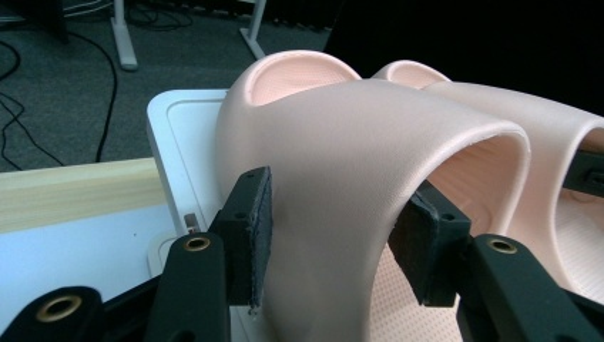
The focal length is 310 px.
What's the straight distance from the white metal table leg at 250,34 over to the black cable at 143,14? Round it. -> 62 cm
